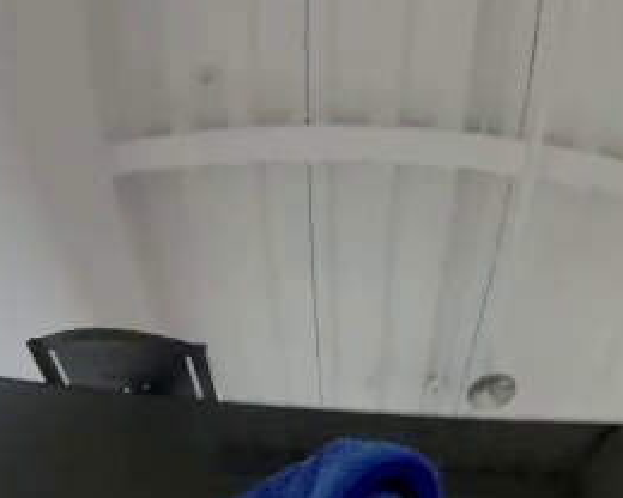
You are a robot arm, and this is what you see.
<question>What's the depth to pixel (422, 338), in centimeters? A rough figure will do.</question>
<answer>roughly 146 cm</answer>
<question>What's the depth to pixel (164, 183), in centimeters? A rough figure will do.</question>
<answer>roughly 141 cm</answer>
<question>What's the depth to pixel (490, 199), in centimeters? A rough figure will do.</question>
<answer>roughly 121 cm</answer>
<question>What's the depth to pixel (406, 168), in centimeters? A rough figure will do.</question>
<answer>roughly 124 cm</answer>
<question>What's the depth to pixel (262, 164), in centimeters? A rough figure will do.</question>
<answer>roughly 132 cm</answer>
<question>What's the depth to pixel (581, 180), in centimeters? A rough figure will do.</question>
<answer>roughly 105 cm</answer>
